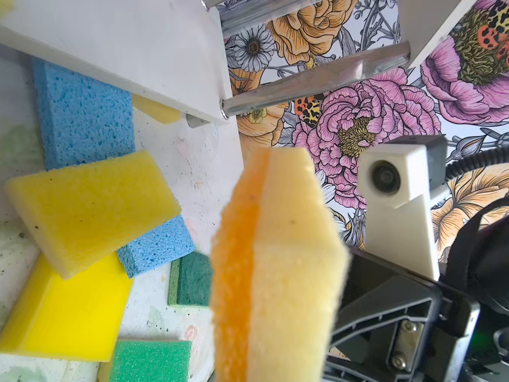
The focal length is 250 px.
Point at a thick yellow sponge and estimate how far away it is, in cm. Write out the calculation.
Location: (89, 207)
Edges: (31, 233), (154, 162)
Size in the image = √((154 − 31)² + (233 − 162)²) = 142 px
Real size ≈ 11.4 cm
Distance = focal length × real size / size in the image = 250 × 11.4 / 142 = 20.1 cm
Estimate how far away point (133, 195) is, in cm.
22.5
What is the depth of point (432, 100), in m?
0.61
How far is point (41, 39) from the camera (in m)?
0.15
